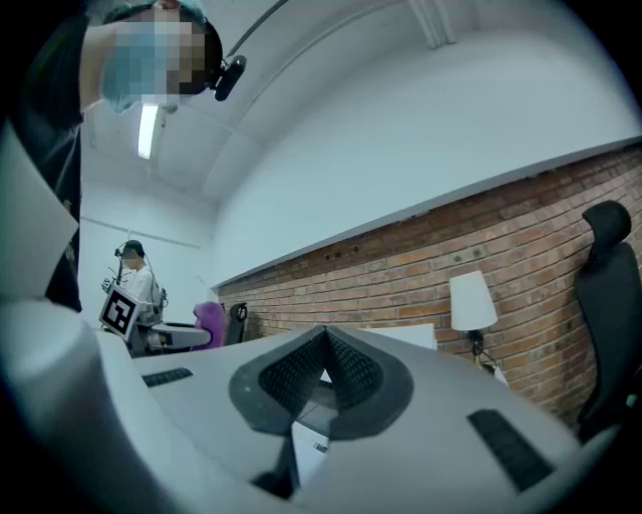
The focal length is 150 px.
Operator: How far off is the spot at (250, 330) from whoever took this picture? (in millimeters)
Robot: 1358 mm.
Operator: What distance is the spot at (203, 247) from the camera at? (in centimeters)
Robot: 224.0 cm.
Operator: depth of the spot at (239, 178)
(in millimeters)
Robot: 2092 mm.
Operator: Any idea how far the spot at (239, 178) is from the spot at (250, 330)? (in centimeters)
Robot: 219.8 cm.
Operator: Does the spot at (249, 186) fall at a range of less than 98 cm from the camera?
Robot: No.
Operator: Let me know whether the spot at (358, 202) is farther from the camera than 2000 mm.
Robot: No.
